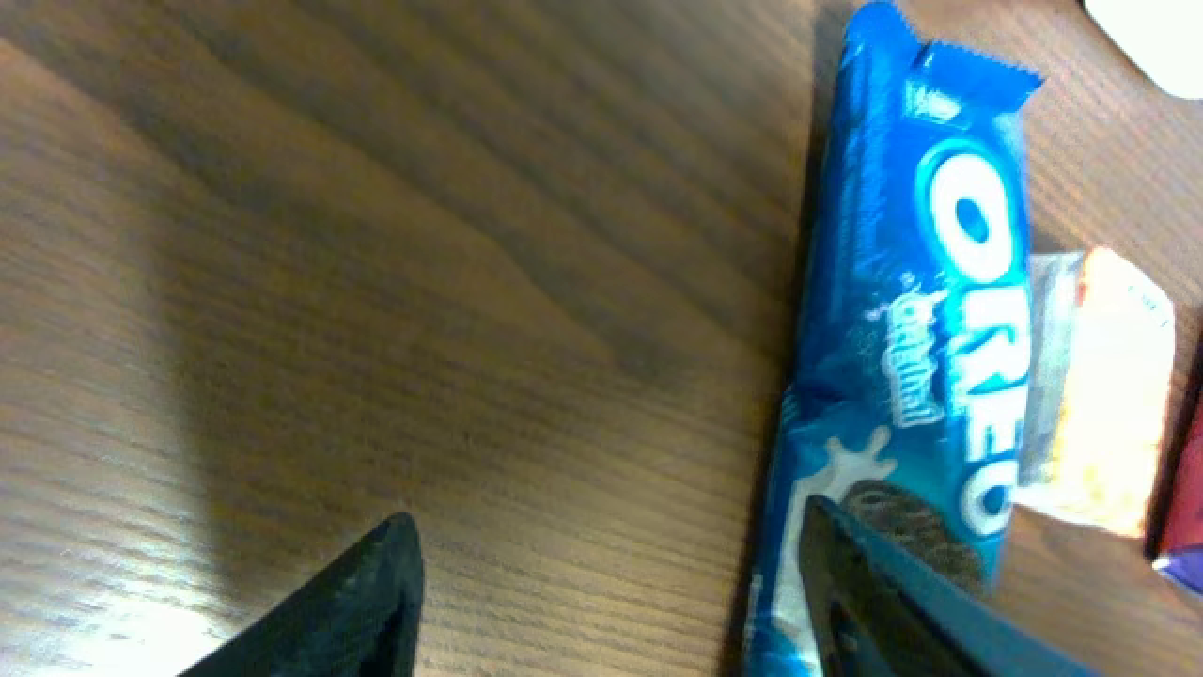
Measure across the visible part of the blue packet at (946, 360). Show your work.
True size ≈ 5.6 cm
Edge pixels: (799, 335), (1027, 374)
Size in the image = √((1027 − 799)² + (374 − 335)²) = 231 px
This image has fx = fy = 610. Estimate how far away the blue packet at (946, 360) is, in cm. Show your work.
Depth = focal length × true size ÷ size in the image = 610 × 5.6 ÷ 231 = 14.8 cm
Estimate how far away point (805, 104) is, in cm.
16.5
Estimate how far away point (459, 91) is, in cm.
12.6
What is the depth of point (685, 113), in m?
0.149
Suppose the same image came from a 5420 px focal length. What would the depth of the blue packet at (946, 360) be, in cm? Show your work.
Depth = focal length × true size ÷ size in the image = 5420 × 5.6 ÷ 231 = 131.4 cm
